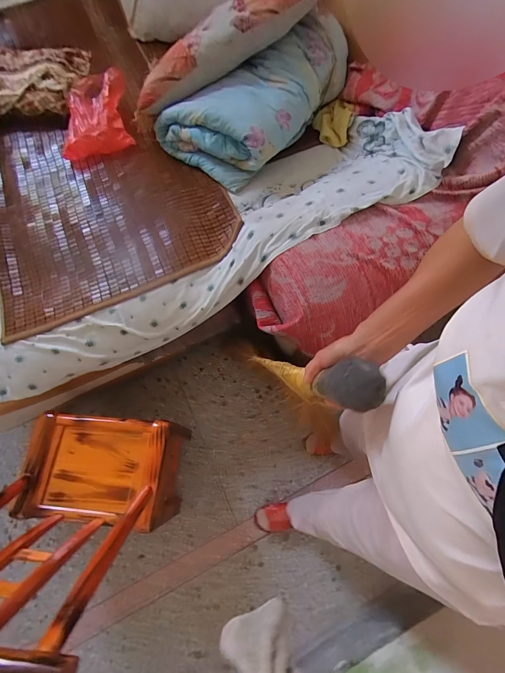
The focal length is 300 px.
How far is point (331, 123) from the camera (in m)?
1.039
